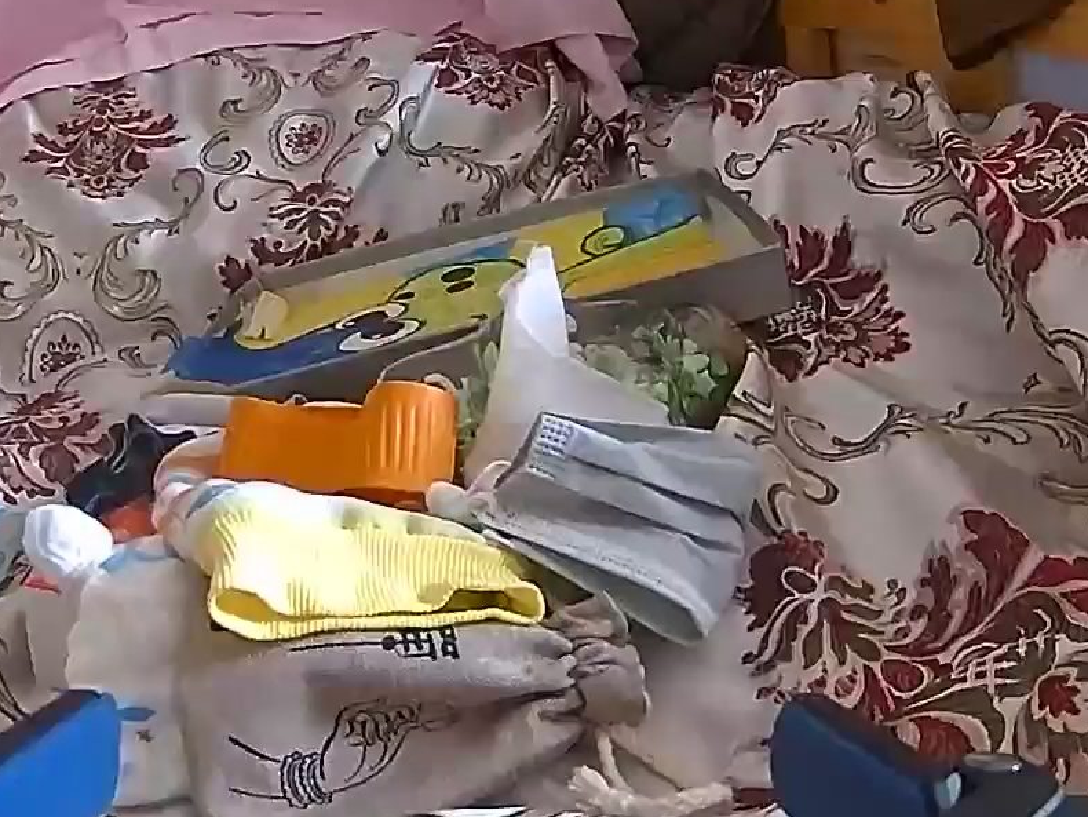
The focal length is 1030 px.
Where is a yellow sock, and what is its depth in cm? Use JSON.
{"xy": [365, 580], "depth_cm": 31.1}
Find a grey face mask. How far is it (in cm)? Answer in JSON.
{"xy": [624, 518], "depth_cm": 34.2}
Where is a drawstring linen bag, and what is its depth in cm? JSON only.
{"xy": [420, 725], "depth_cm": 30.1}
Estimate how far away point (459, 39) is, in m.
0.959
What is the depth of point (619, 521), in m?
0.341
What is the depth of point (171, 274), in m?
0.779
